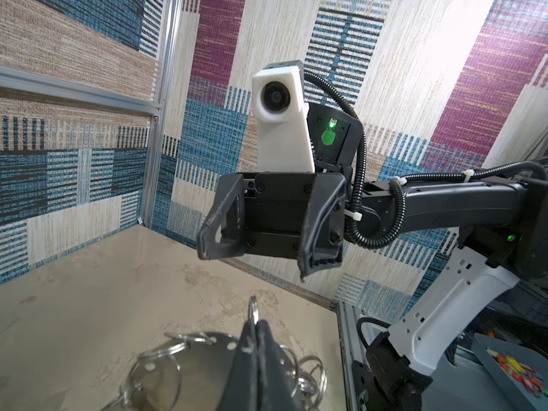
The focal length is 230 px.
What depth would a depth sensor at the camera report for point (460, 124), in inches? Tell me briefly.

Roughly 23.8 inches from the viewpoint.

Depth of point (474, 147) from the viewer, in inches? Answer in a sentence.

It's about 24.1 inches away.

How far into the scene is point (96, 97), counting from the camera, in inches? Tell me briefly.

Maybe 19.6 inches.

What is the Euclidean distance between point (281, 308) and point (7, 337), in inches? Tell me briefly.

Best guess: 21.6 inches.

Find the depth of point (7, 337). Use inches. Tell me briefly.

Close to 13.8 inches.

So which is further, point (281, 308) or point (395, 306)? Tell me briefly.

Point (395, 306), by depth.

